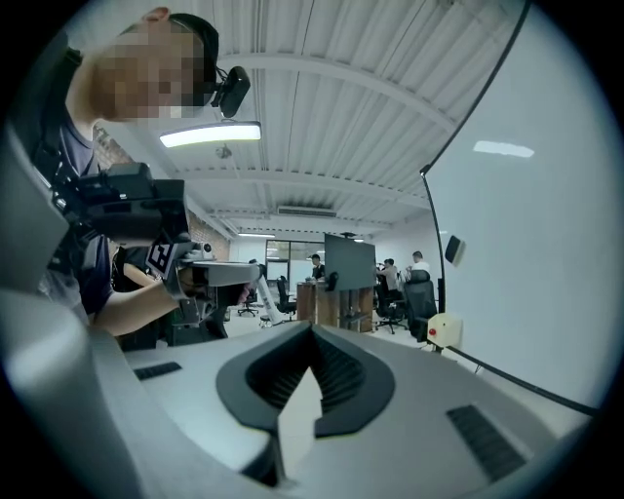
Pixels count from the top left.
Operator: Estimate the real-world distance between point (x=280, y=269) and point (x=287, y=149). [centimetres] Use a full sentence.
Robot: From point (x=280, y=269) to point (x=287, y=149) it is 321 cm.
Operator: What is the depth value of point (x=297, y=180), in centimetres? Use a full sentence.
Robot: From the look of it, point (x=297, y=180) is 240 cm from the camera.
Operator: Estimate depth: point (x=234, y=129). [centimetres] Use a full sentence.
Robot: In this image, the depth of point (x=234, y=129) is roughly 108 cm.
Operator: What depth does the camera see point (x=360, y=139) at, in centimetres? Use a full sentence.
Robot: The camera is separated from point (x=360, y=139) by 168 cm.
